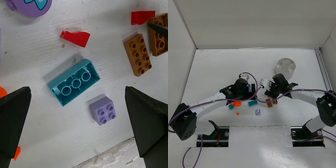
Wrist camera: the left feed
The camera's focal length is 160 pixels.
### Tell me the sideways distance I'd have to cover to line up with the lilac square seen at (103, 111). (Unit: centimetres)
3.6 cm to the right

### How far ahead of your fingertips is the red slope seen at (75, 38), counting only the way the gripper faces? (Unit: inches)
3.1 in

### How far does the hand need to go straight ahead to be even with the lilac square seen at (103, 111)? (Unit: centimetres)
2.3 cm

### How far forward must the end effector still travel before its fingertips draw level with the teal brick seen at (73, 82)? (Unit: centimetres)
4.3 cm

